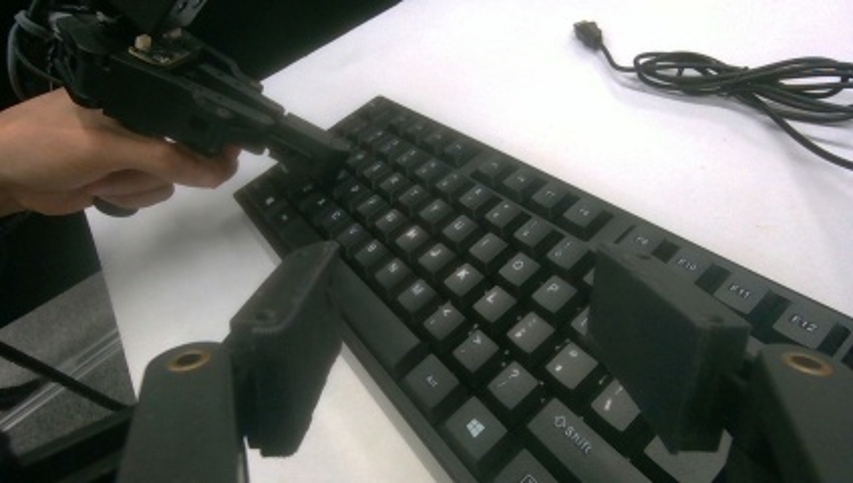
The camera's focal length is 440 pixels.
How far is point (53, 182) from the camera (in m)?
0.23
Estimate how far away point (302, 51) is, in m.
0.53
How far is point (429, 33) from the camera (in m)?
0.43
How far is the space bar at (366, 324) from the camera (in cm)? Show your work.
True size: about 1.7 cm
Opposite edges: (356, 335), (385, 306)
Size in pixels = sqrt((385 - 356)^2 + (335 - 306)^2) = 41 px
Distance = focal length * true size / size in pixels = 440 * 1.7 / 41 = 18.2 cm
